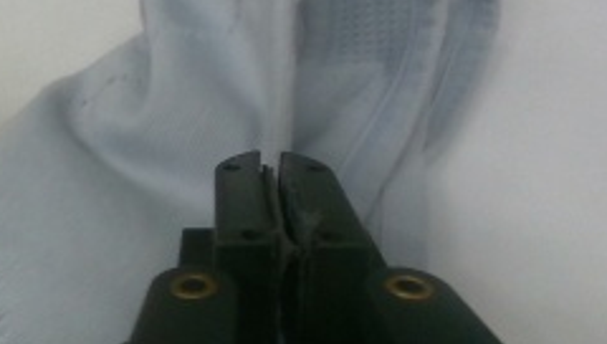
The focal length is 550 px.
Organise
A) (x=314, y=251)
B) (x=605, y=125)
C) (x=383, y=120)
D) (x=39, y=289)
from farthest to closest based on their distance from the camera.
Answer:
(x=605, y=125)
(x=383, y=120)
(x=39, y=289)
(x=314, y=251)

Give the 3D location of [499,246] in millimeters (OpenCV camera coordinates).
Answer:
(61, 24, 186)

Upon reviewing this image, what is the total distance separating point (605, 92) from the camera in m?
0.216

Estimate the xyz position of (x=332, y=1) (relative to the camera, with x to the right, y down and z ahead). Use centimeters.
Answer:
(0.9, -5.4, 17.7)

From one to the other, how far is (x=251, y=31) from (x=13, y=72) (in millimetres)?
122

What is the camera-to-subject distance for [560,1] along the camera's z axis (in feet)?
0.783

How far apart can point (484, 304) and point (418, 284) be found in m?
0.110

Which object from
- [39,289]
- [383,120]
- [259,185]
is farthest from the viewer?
[383,120]

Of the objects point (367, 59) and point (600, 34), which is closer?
point (367, 59)

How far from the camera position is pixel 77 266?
15.7 centimetres

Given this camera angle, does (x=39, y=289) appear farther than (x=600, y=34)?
No

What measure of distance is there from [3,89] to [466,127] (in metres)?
0.185

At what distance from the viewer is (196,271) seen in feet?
0.244

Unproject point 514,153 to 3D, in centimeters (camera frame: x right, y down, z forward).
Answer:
(7.1, -0.7, 20.3)

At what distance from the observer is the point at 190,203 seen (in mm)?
168

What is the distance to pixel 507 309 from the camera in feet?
0.576

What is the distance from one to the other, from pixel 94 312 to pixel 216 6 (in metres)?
0.101

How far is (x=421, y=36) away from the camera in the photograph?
177mm

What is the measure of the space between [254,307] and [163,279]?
0.015 metres

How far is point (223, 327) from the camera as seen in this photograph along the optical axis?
64 mm

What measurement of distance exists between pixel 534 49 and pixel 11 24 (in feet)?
0.727

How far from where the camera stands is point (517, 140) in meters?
0.206

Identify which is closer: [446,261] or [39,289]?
[39,289]
